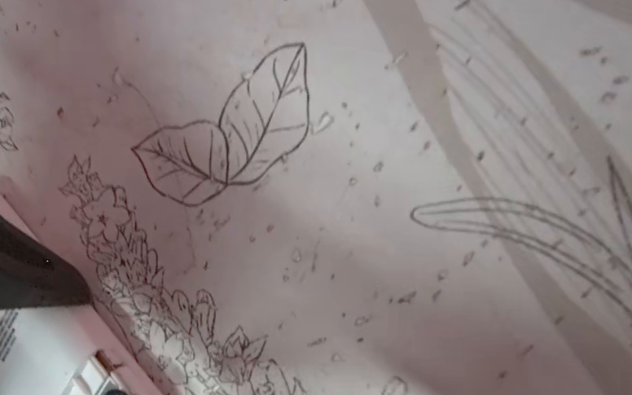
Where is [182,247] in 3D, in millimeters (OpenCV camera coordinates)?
(-44, 15, 175)

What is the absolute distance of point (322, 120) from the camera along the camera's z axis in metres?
0.165

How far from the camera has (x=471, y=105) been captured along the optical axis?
15.2 cm

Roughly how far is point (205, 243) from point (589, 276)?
10.0 centimetres

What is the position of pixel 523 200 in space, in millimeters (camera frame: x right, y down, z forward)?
(46, 2, 145)

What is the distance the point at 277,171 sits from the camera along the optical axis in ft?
0.549

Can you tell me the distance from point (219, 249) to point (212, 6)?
0.238 feet

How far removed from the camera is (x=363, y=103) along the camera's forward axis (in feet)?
0.529

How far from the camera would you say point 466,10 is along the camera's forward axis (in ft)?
0.511

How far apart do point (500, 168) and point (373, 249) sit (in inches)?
1.35

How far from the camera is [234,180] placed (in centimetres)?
17.2

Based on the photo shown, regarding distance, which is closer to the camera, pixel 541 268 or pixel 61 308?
pixel 541 268

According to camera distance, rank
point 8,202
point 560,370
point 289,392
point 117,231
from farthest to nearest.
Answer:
1. point 8,202
2. point 117,231
3. point 289,392
4. point 560,370

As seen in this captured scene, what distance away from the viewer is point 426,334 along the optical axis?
14.7 centimetres

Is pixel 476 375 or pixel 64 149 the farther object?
pixel 64 149

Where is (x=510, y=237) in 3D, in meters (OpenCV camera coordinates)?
(0.044, 0.010, 0.144)

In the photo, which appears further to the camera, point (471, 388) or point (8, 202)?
point (8, 202)

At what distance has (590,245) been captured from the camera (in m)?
0.139

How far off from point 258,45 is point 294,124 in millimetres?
27

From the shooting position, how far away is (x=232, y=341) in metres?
0.165

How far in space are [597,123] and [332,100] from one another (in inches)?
2.42

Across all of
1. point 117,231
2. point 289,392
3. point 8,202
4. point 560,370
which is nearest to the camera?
point 560,370
